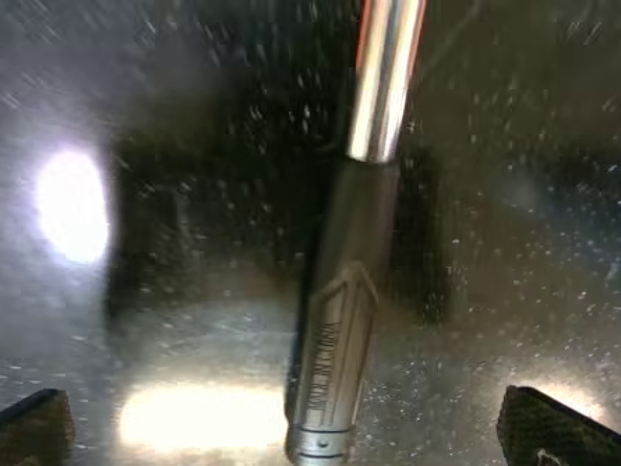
- Up or down in image to aim the fingers at the shiny metal shaft at 385,70: Up
- lateral move to align with the shiny metal shaft at 385,70: 0.019 m right
- the grey ribbed handle at 334,328 side-to-side offset relative to the gripper: 0.011 m right
- gripper advance to level with the grey ribbed handle at 334,328: 0.014 m
